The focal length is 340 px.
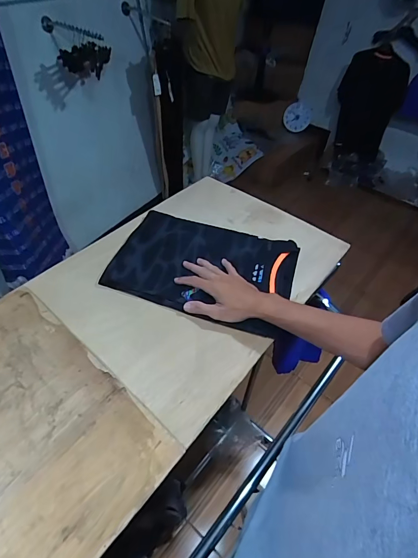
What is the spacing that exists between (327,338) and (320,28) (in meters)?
2.435

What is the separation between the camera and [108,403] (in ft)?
1.623

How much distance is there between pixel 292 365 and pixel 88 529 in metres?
0.737

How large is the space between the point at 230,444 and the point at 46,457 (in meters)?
1.076

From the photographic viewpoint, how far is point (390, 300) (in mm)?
2074

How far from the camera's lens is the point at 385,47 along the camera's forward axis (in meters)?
1.975

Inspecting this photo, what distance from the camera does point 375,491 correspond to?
0.636 feet

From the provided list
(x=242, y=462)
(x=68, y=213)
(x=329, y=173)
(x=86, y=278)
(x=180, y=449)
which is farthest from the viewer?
(x=329, y=173)

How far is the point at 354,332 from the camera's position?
0.518m

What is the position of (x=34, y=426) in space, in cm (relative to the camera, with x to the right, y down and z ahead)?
(-23.8, 20.1, 46.6)

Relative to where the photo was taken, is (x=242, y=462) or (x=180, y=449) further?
(x=242, y=462)

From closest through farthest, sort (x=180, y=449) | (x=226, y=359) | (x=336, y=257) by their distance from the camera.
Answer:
1. (x=180, y=449)
2. (x=226, y=359)
3. (x=336, y=257)

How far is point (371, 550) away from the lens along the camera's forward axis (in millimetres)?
177

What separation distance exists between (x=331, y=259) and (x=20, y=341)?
61.1 centimetres

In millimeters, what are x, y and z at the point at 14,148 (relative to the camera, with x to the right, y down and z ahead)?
(-800, -537, 1408)

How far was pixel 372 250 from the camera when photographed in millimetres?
2295

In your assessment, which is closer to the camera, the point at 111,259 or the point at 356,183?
the point at 111,259

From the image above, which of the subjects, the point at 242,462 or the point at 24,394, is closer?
the point at 24,394

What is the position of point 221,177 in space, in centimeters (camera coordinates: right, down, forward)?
(9.7, -78.5, 264.8)

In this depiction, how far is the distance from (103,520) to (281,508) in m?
0.208

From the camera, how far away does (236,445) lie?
1.387 m

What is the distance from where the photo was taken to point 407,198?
244.4 centimetres

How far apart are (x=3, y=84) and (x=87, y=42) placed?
0.499 m
